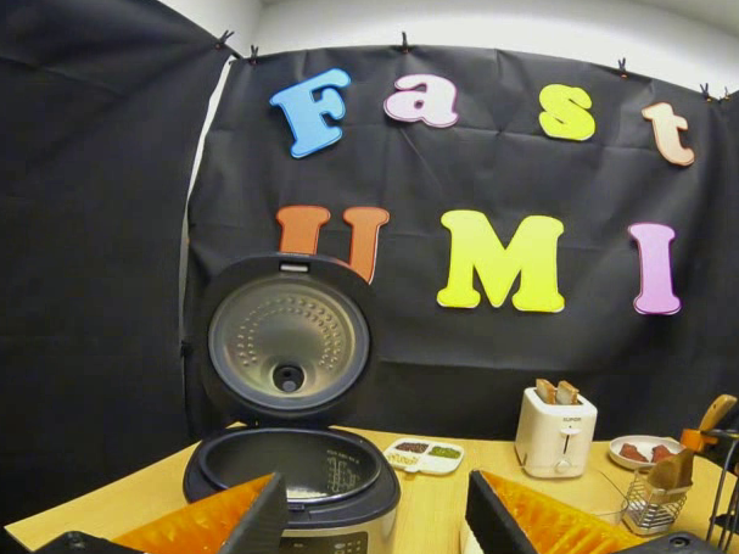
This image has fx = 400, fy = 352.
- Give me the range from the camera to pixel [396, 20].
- 1189 mm
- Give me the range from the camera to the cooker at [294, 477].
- 466 mm
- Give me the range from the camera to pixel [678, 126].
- 861 mm
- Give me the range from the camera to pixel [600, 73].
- 978 mm
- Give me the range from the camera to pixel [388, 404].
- 973 mm
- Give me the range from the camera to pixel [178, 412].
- 1045 mm
